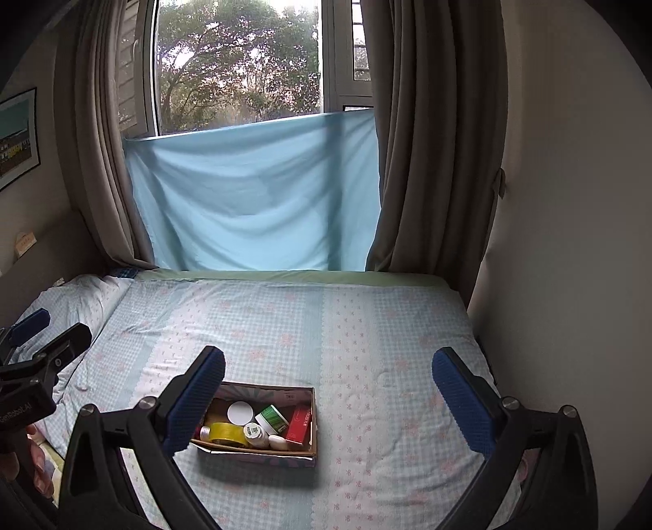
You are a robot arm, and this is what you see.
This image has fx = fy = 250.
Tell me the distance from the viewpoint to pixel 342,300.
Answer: 90.6 centimeters
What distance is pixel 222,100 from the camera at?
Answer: 83.0 centimeters
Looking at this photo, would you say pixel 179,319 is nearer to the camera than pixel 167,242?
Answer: yes
